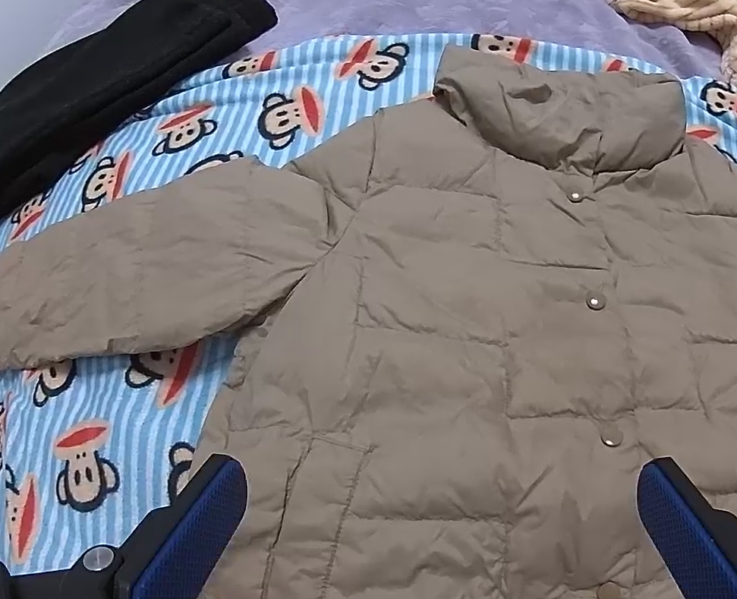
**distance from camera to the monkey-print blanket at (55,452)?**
32.9 cm

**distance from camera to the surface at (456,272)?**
33.1 cm

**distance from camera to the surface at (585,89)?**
36.3 cm

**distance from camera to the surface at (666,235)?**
33.3 cm

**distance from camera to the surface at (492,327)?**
30.6 cm

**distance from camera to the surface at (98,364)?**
36.4 cm

